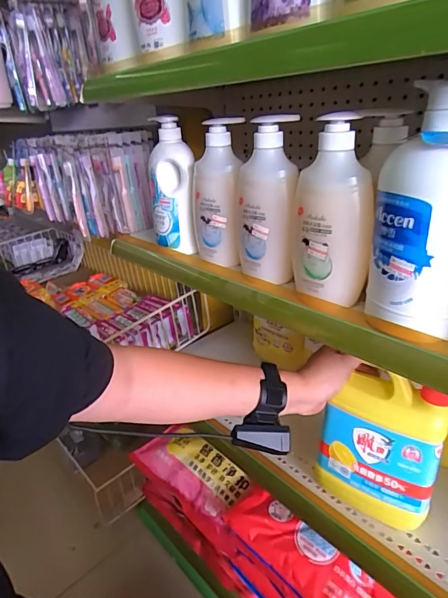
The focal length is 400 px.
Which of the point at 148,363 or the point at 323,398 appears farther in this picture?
the point at 323,398

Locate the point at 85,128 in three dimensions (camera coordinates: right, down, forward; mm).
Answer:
(-390, -480, 1071)

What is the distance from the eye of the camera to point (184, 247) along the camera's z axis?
2.197ft

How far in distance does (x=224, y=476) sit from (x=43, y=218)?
1161mm

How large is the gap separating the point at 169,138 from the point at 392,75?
371mm

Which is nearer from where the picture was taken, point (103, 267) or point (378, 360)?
point (378, 360)

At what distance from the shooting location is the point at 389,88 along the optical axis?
2.203ft

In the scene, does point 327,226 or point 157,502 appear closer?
point 327,226

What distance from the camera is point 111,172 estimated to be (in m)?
0.833

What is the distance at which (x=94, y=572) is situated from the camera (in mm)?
1011

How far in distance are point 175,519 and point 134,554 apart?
24.5 centimetres

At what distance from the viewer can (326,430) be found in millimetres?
583

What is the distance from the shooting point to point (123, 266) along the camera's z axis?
121.8 cm

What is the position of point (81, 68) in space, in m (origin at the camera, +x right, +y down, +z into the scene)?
(-0.357, -0.578, 0.948)

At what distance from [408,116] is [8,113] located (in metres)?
1.276

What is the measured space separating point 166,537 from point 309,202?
875mm

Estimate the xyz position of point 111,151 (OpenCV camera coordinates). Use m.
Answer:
(-0.239, -0.313, 0.813)

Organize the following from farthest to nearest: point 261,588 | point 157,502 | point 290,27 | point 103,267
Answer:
point 103,267 > point 157,502 > point 261,588 > point 290,27

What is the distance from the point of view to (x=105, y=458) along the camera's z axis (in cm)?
111.9

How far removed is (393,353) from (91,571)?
1.012 metres

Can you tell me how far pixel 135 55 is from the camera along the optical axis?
555mm

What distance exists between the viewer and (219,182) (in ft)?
1.787

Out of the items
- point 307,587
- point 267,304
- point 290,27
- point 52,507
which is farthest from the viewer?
point 52,507
